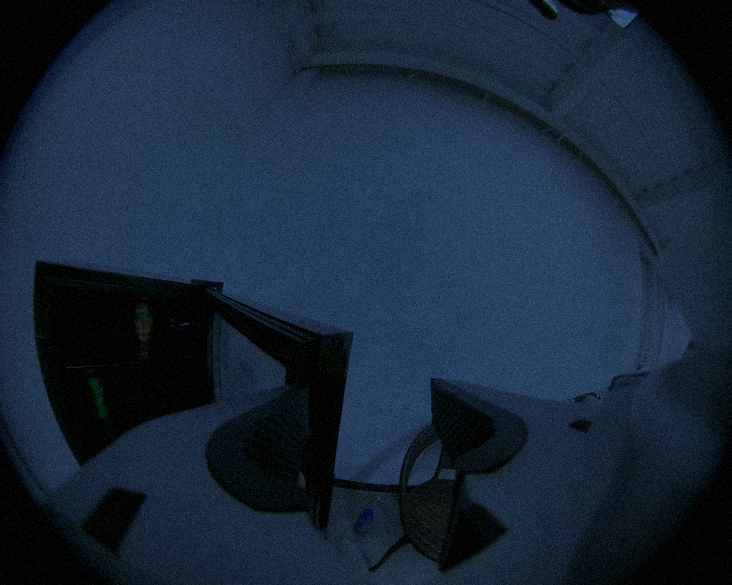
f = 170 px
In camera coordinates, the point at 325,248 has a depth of 677 millimetres.
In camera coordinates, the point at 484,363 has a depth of 659 millimetres.
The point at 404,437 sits 639 millimetres from the camera.
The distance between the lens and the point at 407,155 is 694 millimetres.
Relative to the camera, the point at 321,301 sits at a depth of 669 millimetres.
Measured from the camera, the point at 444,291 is 671 millimetres away.
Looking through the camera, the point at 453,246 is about 678 millimetres away.
